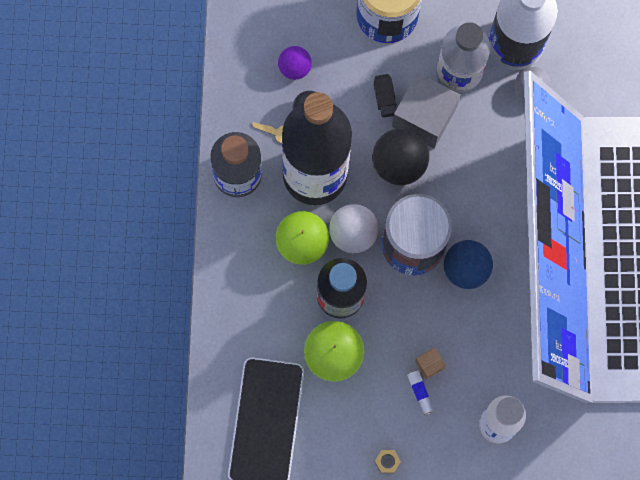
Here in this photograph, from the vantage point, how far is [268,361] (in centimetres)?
238.1

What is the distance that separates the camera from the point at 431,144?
243.1cm

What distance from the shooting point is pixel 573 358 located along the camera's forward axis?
2.31 m

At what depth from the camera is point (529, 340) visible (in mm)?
2398

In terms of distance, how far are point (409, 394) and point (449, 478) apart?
10.6cm

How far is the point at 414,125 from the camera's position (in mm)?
2393

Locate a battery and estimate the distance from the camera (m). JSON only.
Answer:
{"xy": [420, 392], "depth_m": 2.370}

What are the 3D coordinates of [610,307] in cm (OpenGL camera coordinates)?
(33.5, -7.8, -239.4)

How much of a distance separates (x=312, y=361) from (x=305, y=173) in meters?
0.22

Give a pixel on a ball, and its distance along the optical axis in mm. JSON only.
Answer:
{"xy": [468, 264], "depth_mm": 2358}

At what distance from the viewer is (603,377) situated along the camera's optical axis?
7.804 ft

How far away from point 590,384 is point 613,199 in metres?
0.22

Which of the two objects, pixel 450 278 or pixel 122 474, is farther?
pixel 122 474

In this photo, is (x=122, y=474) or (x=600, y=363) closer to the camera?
(x=600, y=363)

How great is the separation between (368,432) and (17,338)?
858mm

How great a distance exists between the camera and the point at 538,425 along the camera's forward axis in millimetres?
2379

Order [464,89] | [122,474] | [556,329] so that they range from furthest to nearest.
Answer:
[122,474] > [464,89] > [556,329]

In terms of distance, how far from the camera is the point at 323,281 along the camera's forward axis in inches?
91.14

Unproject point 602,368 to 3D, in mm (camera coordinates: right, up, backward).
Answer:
(324, -148, -2381)
